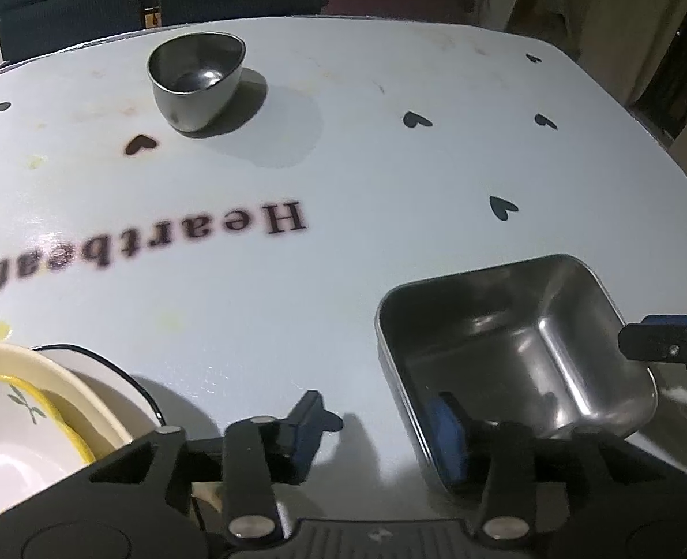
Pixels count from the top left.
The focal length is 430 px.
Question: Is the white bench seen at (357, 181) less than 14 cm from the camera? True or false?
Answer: false

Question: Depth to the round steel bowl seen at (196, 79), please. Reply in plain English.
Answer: Its depth is about 34.2 cm.

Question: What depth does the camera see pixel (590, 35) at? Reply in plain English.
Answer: Its depth is about 215.4 cm.

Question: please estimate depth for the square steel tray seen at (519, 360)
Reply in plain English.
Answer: Estimated at 20.3 cm.

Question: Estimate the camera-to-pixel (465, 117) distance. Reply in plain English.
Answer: Estimated at 37.7 cm.

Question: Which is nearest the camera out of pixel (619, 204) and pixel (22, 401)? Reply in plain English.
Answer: Pixel (22, 401), I think.

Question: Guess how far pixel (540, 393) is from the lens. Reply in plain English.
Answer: 19.3 cm or so.

